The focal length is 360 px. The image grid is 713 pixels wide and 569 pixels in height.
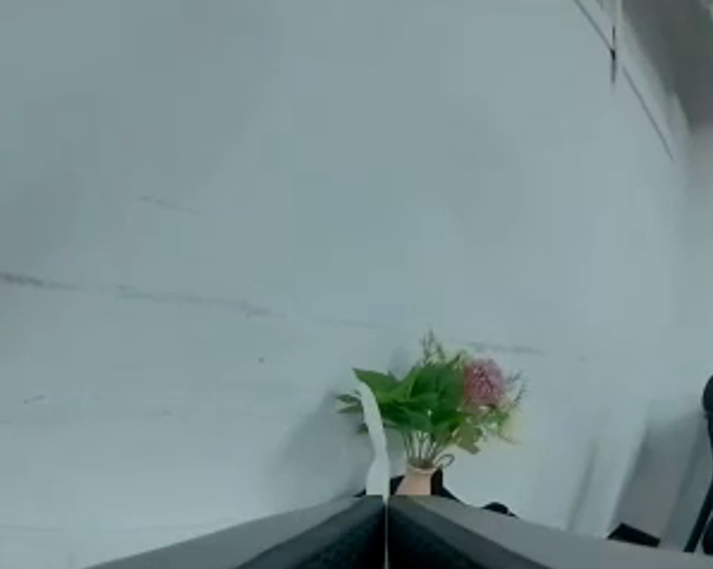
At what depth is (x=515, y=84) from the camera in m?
0.727

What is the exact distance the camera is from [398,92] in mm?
562

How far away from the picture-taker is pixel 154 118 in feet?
1.250

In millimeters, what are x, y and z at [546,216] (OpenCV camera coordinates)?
(458, -173, 811)

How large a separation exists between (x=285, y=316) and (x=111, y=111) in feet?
1.086

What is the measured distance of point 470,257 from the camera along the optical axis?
66.6 cm

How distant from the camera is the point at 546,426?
2.913 ft

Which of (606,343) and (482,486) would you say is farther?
(606,343)

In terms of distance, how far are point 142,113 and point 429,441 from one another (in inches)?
22.61

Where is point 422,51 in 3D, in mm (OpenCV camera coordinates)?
(112, -416, 583)

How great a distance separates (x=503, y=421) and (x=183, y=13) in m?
0.715

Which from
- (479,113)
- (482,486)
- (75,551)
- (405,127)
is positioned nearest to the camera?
(75,551)

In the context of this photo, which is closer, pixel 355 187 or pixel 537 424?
pixel 355 187

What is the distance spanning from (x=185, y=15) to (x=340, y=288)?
0.422 m

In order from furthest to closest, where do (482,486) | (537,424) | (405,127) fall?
(537,424), (482,486), (405,127)

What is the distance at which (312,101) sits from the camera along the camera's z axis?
48.5 centimetres

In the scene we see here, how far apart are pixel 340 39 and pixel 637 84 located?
1.445m

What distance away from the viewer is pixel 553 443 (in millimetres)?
922

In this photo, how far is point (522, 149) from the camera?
0.746 meters

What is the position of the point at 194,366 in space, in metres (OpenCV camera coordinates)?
(-0.201, 0.100, 0.421)

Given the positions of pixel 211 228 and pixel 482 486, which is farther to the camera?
pixel 482 486

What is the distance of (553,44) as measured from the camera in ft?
2.681

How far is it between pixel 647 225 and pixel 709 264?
0.890 meters
